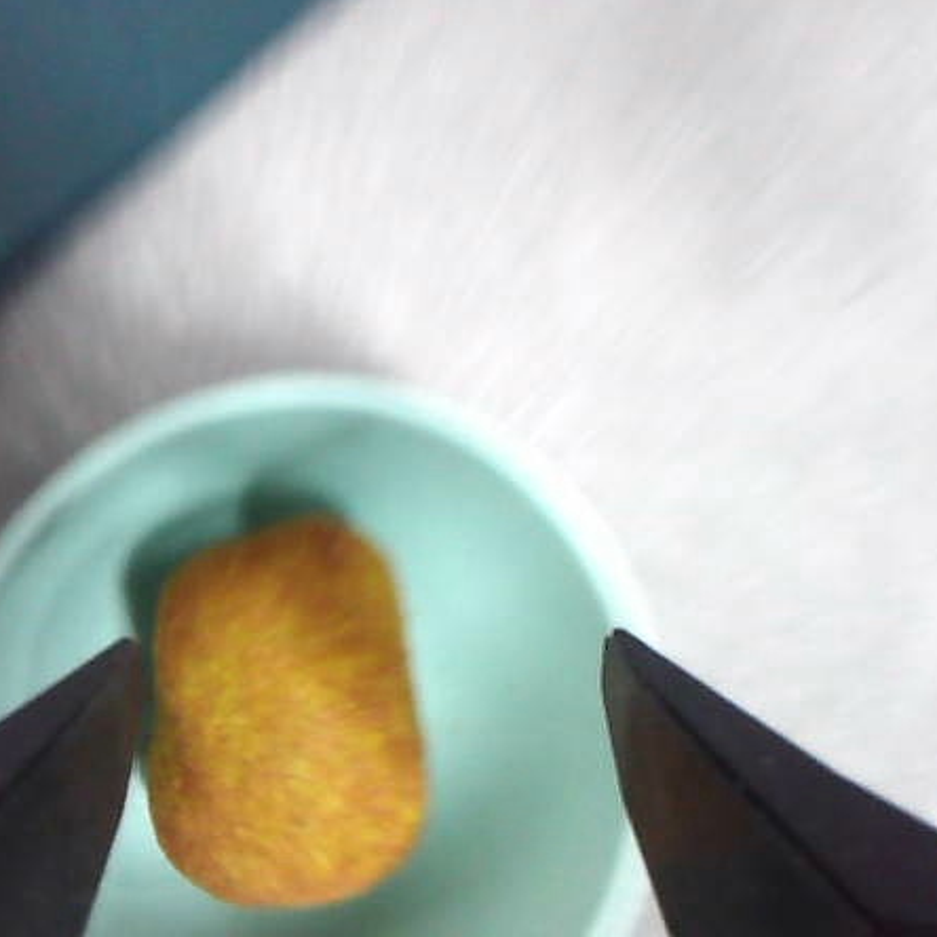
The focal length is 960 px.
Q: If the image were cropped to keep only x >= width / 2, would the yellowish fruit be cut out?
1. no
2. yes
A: 2
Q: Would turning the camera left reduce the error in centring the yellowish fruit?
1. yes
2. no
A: 1
